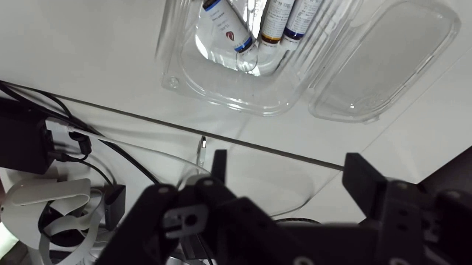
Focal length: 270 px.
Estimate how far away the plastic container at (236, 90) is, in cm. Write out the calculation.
Real size ≈ 35.6 cm
Edges: (163, 61), (433, 61)
Size in the image = 433 − 163 = 270 px
Distance from the camera = focal length × real size ÷ size in the image = 270 × 35.6 ÷ 270 = 35.6 cm
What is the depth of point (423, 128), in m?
0.44
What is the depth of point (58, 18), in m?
0.31
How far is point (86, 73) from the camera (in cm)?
36.4
